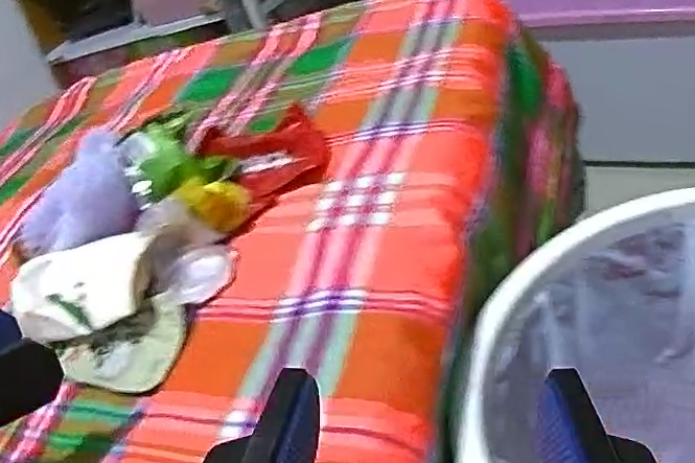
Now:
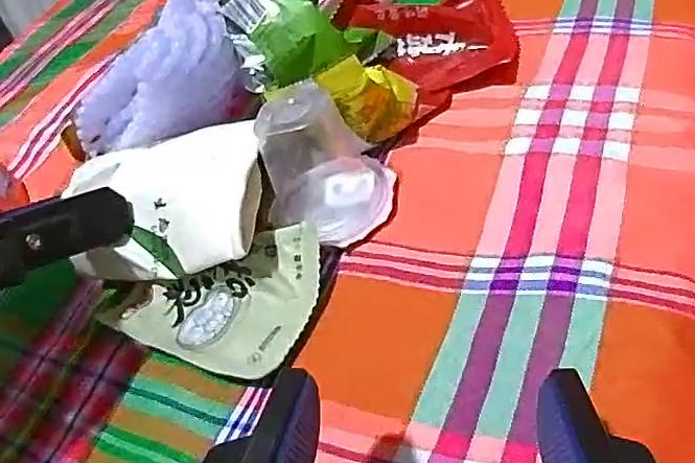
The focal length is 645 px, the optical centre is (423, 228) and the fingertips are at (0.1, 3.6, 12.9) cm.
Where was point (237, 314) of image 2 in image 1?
[135, 354]
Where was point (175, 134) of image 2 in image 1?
[89, 240]
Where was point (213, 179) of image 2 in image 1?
[114, 267]
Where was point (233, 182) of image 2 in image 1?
[126, 269]
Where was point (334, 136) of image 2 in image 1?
[197, 233]
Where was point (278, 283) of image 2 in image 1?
[159, 331]
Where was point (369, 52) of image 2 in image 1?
[223, 173]
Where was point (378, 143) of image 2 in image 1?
[227, 234]
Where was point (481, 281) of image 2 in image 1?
[284, 313]
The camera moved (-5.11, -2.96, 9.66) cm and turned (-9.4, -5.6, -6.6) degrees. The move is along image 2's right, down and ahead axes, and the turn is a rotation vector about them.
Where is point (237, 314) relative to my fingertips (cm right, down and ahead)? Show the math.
Match in image 1: (135, 354)
Lens distortion: noticeable, but triangulation still works here
Without the rotation = (135, 354) rotated by (9.4, 5.6, 6.6) degrees = (205, 216)
Disparity in y = 216 − 314 = -98 px
Pixels from centre = 216 − 228 = -12 px
Depth = (focal length × move down − pixels from centre × move ahead) ÷ disparity = (645 × (-2.96) − (-12) × 9.66) ÷ (-98) = (-1909.2 − (-115.92)) ÷ (-98) = -1793.28 ÷ (-98) = 18.3 cm
Right of the camera ≈ -5.5 cm
Down from the camera ≈ 2.5 cm
From the fingertips = (right, down, depth) − fingertips = (-5.5, 2.5, 18.3) − (0.1, 3.6, 12.9) = (-5.6, -1.1, 5.4) cm
Is that point where the fingertips would close? no
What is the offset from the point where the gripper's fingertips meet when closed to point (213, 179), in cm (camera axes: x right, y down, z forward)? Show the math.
Match in image 1: (114, 267)
Lens distortion: noticeable, but triangulation still works here
Without the rotation = (114, 267) rotated by (9.4, 5.6, 6.6) degrees = (190, 130)
Disparity in y = 130 − 179 = -49 px
Pixels from centre = 130 − 228 = -98 px
Depth = (focal length × move down − pixels from centre × move ahead) ÷ disparity = (645 × (-2.96) − (-98) × 9.66) ÷ (-49) = (-1909.2 − (-946.68)) ÷ (-49) = -962.52 ÷ (-49) = 19.6 cm
Right of the camera ≈ -6.7 cm
Down from the camera ≈ -1.6 cm
From the fingertips = (right, down, depth) − fingertips = (-6.7, -1.6, 19.6) − (0.1, 3.6, 12.9) = (-6.8, -5.2, 6.7) cm
Is that point where the fingertips would close? no
